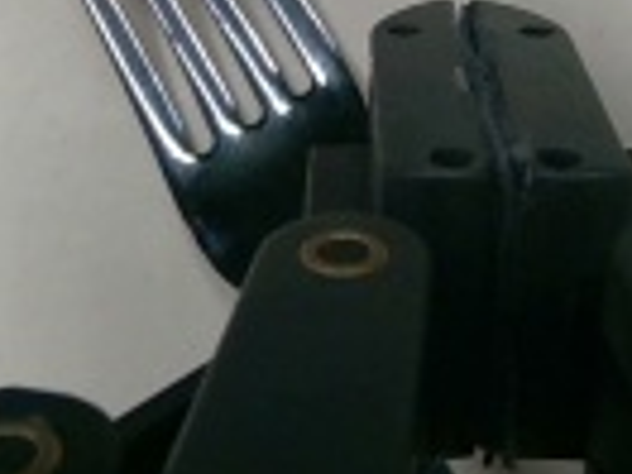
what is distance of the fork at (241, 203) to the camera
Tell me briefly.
The fork at (241, 203) sits 10.8 centimetres from the camera.
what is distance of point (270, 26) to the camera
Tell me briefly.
Point (270, 26) sits 11.6 centimetres from the camera.
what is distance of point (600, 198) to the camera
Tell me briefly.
Point (600, 198) sits 8.0 centimetres from the camera.
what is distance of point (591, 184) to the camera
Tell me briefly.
Point (591, 184) sits 8.0 centimetres from the camera.
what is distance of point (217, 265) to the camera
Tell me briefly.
Point (217, 265) sits 11.4 centimetres from the camera.
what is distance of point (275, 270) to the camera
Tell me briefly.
Point (275, 270) sits 7.6 centimetres from the camera.
